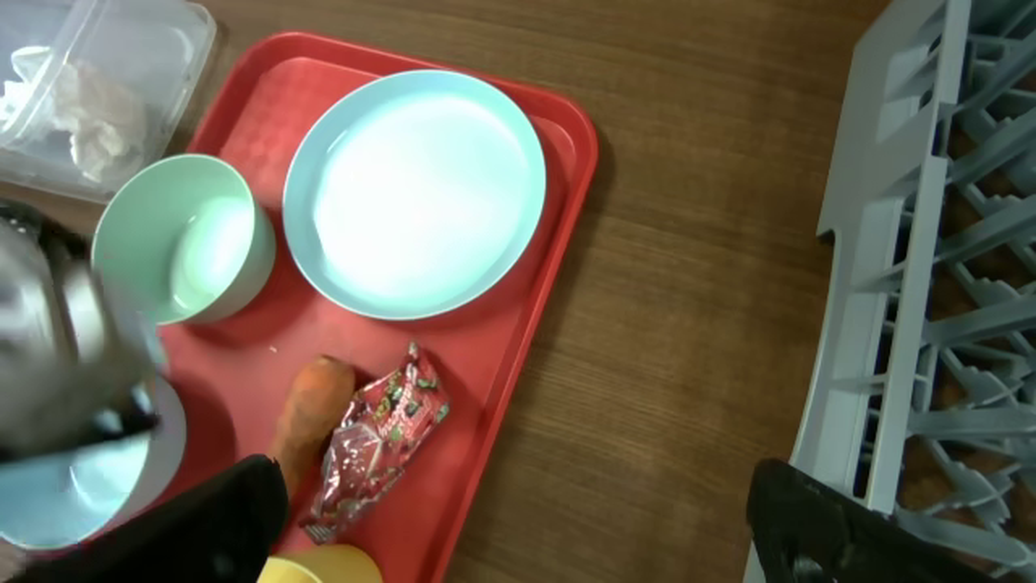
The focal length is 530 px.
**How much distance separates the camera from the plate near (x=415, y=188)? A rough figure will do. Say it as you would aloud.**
Three hundred seventy-seven millimetres.

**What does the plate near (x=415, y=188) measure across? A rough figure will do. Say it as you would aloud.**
One hundred eighty-five millimetres.

